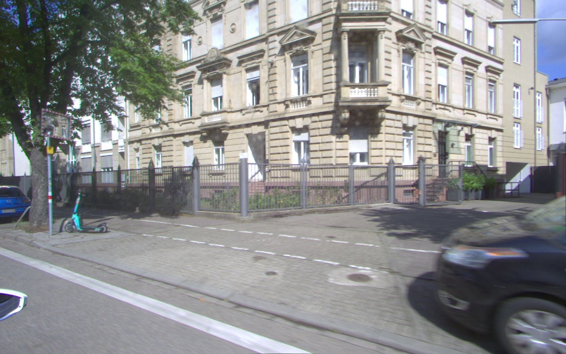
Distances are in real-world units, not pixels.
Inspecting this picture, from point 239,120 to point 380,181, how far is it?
913 cm

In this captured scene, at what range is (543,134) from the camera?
80.3ft

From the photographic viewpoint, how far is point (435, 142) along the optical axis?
16.9 metres

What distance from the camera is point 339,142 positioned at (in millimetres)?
14578

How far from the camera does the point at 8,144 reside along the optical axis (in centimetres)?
4049

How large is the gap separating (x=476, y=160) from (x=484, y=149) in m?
1.27

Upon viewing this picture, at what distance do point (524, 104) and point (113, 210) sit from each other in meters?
29.4

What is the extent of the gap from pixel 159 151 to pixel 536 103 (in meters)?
30.8

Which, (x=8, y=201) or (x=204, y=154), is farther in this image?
(x=204, y=154)

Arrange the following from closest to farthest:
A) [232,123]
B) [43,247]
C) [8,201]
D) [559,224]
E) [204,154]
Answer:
[559,224]
[43,247]
[8,201]
[232,123]
[204,154]

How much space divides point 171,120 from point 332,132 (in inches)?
506

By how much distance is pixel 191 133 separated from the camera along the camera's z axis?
20415 millimetres

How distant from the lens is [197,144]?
793 inches

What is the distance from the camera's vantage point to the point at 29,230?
29.0 feet

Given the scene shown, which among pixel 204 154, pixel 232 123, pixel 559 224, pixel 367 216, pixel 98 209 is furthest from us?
pixel 204 154

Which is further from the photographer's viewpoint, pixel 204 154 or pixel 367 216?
pixel 204 154

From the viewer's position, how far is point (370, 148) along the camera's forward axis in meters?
14.6

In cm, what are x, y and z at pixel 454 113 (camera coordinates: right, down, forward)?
(1046, -404, 1772)

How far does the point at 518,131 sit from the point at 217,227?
79.8 ft

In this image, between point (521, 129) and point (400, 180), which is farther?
point (521, 129)

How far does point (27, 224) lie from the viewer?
1105 centimetres

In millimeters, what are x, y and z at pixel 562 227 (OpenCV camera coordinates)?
(2478, 385, 2575)

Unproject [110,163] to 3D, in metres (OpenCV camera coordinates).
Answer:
(-15.80, -1.64, 26.39)
